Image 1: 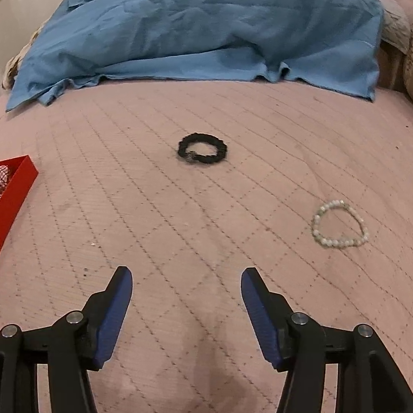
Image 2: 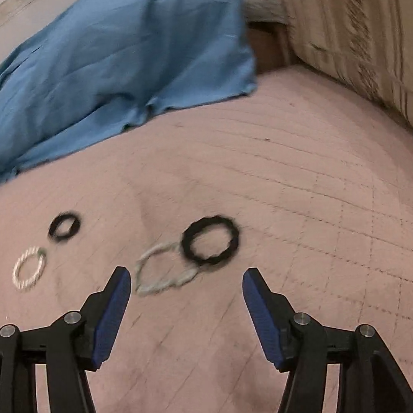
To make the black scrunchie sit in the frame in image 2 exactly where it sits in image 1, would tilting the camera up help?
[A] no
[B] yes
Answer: [A] no
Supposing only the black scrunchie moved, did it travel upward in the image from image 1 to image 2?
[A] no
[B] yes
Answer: [A] no
